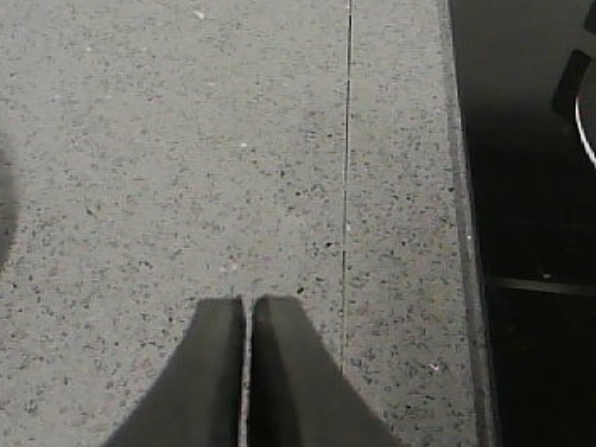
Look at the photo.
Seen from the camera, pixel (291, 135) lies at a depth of 0.431 m.
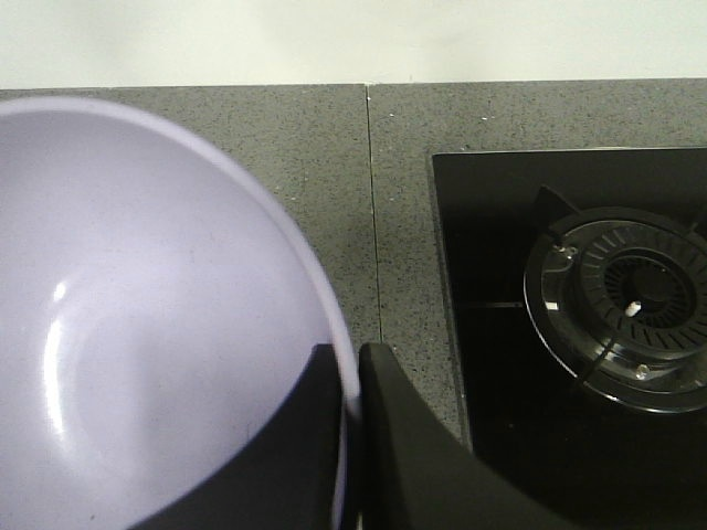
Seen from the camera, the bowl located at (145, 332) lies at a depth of 0.157 m.
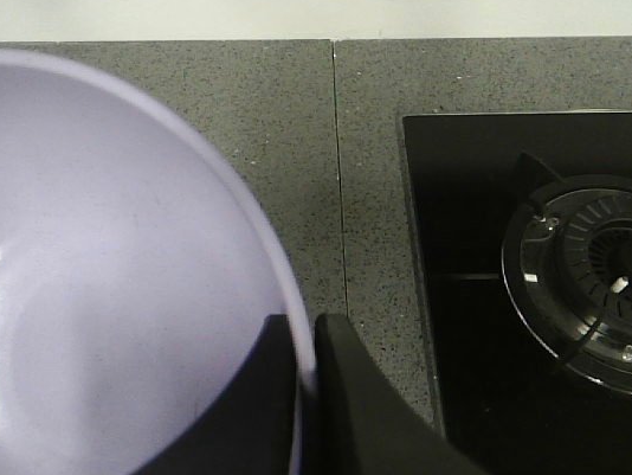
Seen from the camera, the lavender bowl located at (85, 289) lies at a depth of 0.160 m.
